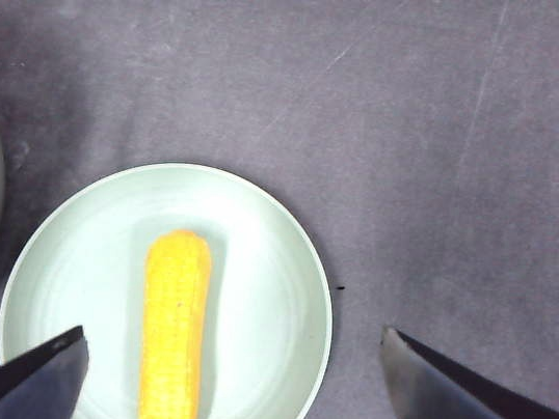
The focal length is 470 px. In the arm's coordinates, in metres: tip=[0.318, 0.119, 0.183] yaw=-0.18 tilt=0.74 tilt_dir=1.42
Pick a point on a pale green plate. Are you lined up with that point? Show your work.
Pale green plate: at (77, 275)
Going straight down, the gripper lands at: (236, 386)
Error right in the picture ≈ -0.106 m
Error up in the picture ≈ 0.069 m
Picture right, in the arm's axes = (cos(yaw), sin(yaw)) = (cos(-0.18), sin(-0.18)) = (0.984, -0.179)
Picture up, in the arm's axes = (-sin(yaw), cos(yaw)) = (0.179, 0.984)
Move = error right × picture right + error up × picture up = -0.106 × (0.984, -0.179) + 0.069 × (0.179, 0.984) = (-0.092, 0.087) m
Goal = tip + move = (0.318, 0.119) + (-0.092, 0.087) = (0.226, 0.206) m
Length of the move = √((-0.092)² + 0.087²) = 0.127 m
Lined up (within 0.02 m)? 0.127 ≥ 0.02, so no
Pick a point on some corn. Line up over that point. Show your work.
Corn: at (179, 256)
Going straight down, the gripper lands at: (236, 386)
Error right in the picture ≈ -0.034 m
Error up in the picture ≈ 0.071 m
Picture right, in the arm's axes = (cos(yaw), sin(yaw)) = (cos(-0.18), sin(-0.18)) = (0.984, -0.179)
Picture up, in the arm's axes = (-sin(yaw), cos(yaw)) = (0.179, 0.984)
Move = error right × picture right + error up × picture up = -0.034 × (0.984, -0.179) + 0.071 × (0.179, 0.984) = (-0.021, 0.076) m
Goal = tip + move = (0.318, 0.119) + (-0.021, 0.076) = (0.297, 0.195) m
Length of the move = √((-0.021)² + 0.076²) = 0.079 m
Lined up to begin with (within 0.02 m)? 0.079 ≥ 0.02, so no
